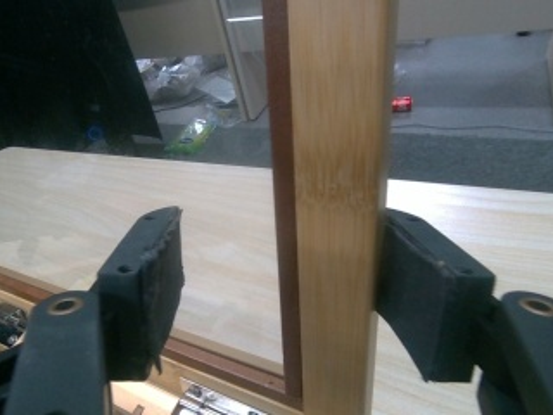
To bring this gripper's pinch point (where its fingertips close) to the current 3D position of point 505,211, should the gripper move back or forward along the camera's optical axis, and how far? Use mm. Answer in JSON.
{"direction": "forward", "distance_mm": 167}

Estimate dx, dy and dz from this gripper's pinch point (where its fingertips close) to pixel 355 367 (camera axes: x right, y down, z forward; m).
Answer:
(0.022, 0.035, -0.013)

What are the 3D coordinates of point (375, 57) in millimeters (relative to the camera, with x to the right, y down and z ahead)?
(18, -27, 70)

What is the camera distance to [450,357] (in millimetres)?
75

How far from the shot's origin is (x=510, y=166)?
48.40 inches

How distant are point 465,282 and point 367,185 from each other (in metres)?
0.03

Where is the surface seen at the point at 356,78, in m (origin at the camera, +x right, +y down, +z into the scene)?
(0.015, -0.024, 0.073)

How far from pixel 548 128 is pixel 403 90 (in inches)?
21.91

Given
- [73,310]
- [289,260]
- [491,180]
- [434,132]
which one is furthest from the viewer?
[434,132]

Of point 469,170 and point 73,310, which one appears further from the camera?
point 469,170

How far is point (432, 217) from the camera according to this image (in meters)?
0.29

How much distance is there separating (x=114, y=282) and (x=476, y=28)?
147.2 cm

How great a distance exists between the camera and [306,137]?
80 mm

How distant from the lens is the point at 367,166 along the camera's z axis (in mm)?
79

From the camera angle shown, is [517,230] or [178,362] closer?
[178,362]

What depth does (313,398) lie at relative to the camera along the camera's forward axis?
111 mm

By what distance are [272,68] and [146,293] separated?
0.171 ft

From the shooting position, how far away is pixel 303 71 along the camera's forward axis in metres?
0.07

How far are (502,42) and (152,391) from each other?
218.0 centimetres

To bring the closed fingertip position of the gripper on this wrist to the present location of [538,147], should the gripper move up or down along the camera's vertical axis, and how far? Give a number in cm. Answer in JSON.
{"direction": "up", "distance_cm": 19.6}

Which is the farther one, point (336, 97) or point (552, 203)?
point (552, 203)

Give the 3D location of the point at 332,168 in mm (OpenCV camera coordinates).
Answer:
(12, -8, 81)

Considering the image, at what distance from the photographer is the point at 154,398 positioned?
0.14m

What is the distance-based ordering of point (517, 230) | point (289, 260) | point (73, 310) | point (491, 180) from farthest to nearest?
1. point (491, 180)
2. point (517, 230)
3. point (289, 260)
4. point (73, 310)

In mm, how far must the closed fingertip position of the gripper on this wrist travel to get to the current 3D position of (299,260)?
22

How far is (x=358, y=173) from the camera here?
79mm

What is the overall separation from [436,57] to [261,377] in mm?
2031
